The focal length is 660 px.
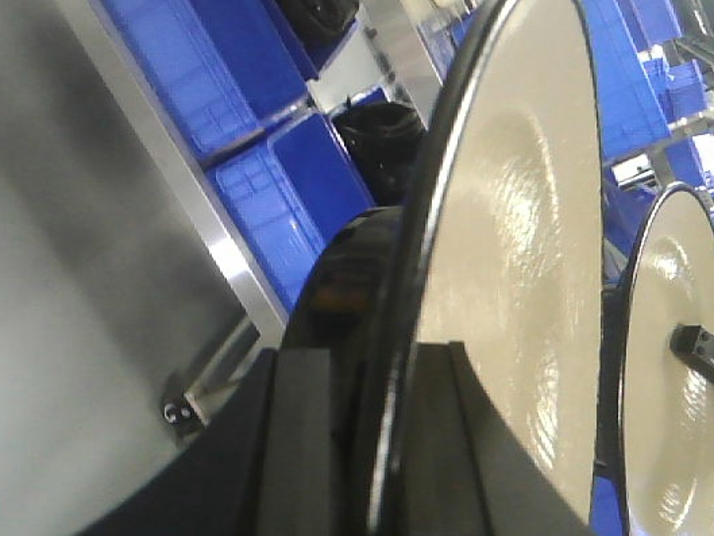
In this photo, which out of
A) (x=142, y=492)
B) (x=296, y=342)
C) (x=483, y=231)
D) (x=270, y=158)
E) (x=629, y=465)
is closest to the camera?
(x=142, y=492)

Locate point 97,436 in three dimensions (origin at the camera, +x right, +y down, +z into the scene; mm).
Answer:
(-496, 322, 1304)

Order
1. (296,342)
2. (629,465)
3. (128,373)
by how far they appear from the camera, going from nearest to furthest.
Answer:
(296,342) → (629,465) → (128,373)

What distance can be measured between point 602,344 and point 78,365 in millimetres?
1182

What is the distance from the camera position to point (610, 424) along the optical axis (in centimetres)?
35.0

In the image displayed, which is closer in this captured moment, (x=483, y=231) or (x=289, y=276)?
(x=483, y=231)

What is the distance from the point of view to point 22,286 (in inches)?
49.74

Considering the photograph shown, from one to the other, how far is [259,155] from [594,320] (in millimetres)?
955

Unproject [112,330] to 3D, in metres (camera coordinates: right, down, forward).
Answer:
(-0.516, 0.131, 1.423)

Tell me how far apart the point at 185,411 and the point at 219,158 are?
1.860 ft

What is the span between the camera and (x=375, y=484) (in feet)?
0.288

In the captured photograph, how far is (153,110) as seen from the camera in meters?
1.112

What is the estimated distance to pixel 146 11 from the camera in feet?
3.474

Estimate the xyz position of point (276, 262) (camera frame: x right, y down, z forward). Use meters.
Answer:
(-0.155, -0.010, 1.275)

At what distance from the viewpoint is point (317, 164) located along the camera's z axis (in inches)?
54.56

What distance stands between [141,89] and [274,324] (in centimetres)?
49.3

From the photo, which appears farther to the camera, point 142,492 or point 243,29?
point 243,29

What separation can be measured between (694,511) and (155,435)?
1217 millimetres

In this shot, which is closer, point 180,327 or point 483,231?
point 483,231

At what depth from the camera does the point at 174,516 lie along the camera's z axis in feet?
0.250

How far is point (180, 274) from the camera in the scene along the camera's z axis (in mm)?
1672

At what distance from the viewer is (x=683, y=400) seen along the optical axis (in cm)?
41.0

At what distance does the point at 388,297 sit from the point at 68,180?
1511mm
